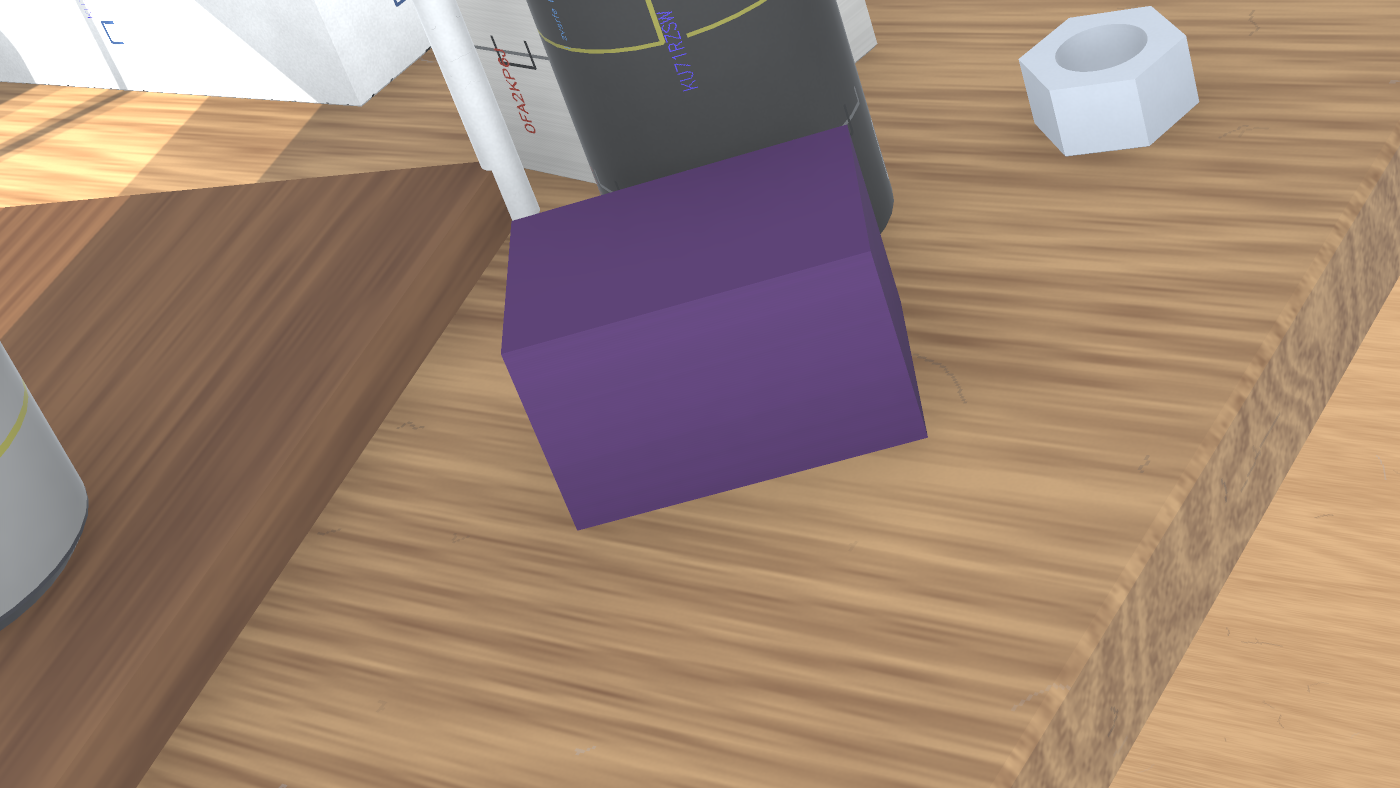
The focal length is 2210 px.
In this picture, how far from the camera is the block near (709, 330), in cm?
40.2 cm
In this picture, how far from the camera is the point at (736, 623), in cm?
39.1 cm
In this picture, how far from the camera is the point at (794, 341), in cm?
40.4 cm
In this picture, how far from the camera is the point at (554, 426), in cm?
41.3 cm
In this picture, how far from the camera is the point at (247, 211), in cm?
54.9 cm
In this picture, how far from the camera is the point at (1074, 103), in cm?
47.5 cm
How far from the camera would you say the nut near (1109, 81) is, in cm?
47.0 cm
